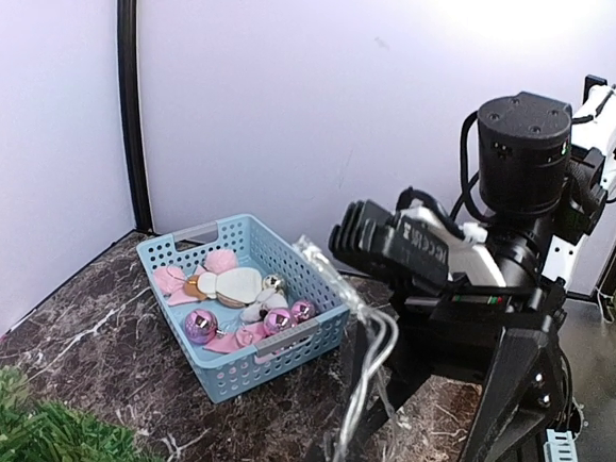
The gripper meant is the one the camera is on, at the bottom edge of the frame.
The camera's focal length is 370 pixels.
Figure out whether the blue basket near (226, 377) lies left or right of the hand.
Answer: left
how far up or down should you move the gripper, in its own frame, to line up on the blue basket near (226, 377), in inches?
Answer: 7.2 inches down
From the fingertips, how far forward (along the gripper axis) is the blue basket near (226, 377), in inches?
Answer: ~8.8 inches
